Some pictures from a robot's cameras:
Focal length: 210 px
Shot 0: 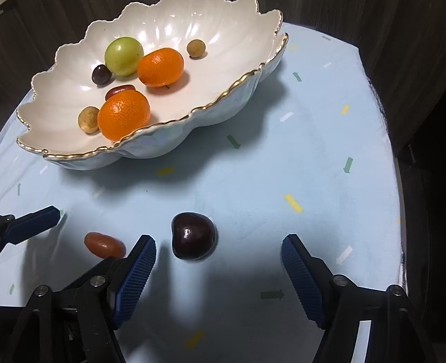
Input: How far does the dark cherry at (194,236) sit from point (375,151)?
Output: About 159 millimetres, straight-line.
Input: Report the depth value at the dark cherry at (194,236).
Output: Roughly 119 millimetres from the viewpoint.
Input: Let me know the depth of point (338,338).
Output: I'd say 45 millimetres.
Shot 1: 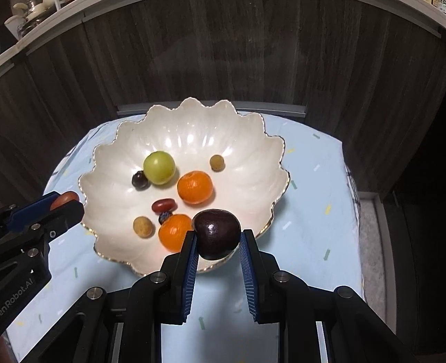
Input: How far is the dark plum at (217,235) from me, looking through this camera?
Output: It's 112 millimetres away.
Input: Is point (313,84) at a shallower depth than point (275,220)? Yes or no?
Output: No.
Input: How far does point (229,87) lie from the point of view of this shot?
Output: Its depth is about 518 millimetres.
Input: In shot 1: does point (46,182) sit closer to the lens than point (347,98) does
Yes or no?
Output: No.
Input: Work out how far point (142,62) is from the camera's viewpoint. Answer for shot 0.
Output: 175 millimetres from the camera.
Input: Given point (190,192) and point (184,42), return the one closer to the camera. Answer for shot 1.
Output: Point (190,192) is closest.
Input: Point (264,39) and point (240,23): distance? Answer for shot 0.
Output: They're about 62 millimetres apart.
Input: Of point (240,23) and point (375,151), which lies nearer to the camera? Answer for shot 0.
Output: Point (375,151), I think.
